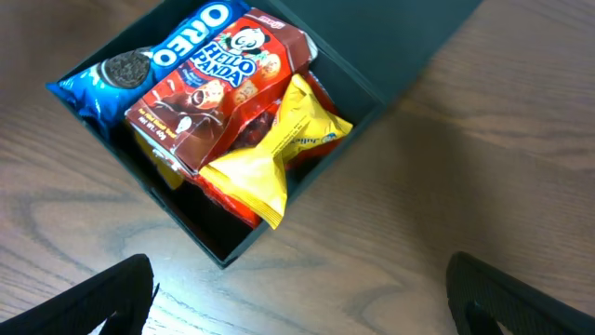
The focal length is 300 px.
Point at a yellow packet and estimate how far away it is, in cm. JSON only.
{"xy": [246, 172], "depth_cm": 20.5}
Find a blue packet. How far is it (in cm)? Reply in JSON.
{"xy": [106, 87], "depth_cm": 22.1}
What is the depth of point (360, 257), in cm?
29.9
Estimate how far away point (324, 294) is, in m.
0.289
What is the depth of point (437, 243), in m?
0.308
